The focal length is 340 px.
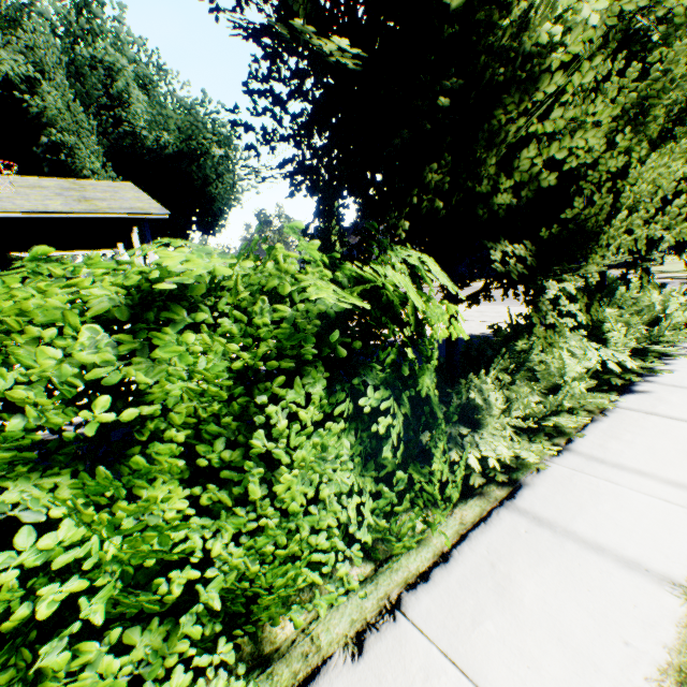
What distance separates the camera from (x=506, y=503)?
2.92 meters

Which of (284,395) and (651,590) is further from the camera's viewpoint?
(651,590)

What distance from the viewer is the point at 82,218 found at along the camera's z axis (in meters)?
10.7

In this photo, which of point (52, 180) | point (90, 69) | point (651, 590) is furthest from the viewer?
point (90, 69)

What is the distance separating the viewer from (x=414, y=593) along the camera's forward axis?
2.22 m

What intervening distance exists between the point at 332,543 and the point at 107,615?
4.31ft

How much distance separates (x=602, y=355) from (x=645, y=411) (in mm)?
803

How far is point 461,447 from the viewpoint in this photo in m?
3.45

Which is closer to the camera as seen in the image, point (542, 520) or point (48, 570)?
point (48, 570)

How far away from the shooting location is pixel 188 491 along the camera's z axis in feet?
5.27

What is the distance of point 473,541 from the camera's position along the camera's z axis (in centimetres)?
257

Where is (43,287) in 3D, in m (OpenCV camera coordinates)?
(-0.98, -0.18, 1.13)

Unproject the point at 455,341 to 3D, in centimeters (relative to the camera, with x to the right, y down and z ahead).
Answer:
(118, -2, 361)

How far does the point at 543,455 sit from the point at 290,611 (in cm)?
295

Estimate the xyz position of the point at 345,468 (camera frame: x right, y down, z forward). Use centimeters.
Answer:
(1, 71, 196)

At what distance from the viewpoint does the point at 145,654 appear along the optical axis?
4.79 ft

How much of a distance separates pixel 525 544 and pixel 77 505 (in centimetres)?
275

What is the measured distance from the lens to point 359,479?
213 centimetres

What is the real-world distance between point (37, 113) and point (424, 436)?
2798 cm

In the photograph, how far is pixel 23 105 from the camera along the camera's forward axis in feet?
61.2

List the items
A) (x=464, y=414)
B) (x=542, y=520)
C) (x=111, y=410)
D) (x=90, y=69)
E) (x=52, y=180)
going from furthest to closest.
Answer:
(x=90, y=69) → (x=52, y=180) → (x=464, y=414) → (x=542, y=520) → (x=111, y=410)

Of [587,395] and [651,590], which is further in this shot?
[587,395]

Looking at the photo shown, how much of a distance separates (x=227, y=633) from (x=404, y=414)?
2.13 metres
